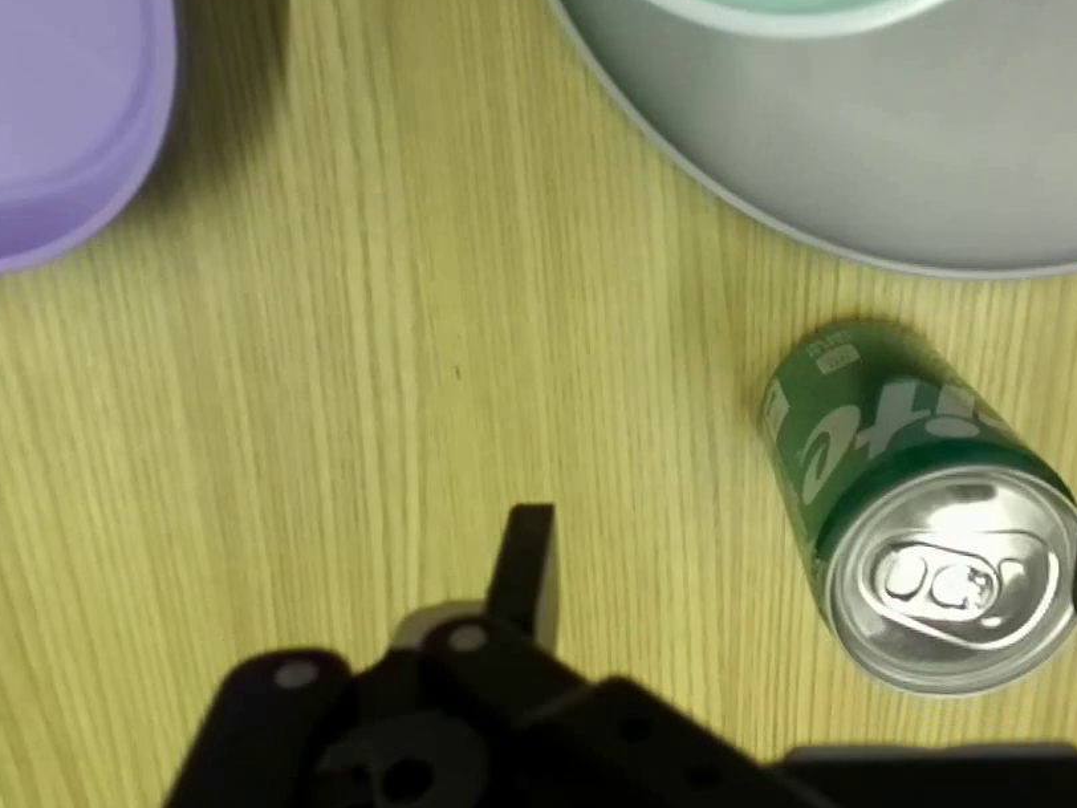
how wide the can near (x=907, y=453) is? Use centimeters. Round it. 6 cm
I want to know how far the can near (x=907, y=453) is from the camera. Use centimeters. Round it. 20 cm
